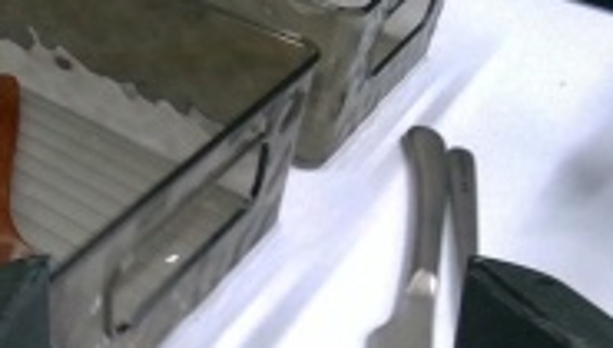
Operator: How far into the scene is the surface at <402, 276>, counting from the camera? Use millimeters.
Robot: Its depth is about 285 mm.
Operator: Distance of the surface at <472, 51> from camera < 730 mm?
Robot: Yes.
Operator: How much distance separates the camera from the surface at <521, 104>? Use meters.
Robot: That's 0.408 m.
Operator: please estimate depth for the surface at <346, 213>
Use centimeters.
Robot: Estimated at 31.0 cm.
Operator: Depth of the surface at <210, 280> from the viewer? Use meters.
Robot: 0.250 m.
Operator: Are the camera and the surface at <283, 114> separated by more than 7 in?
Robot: Yes.
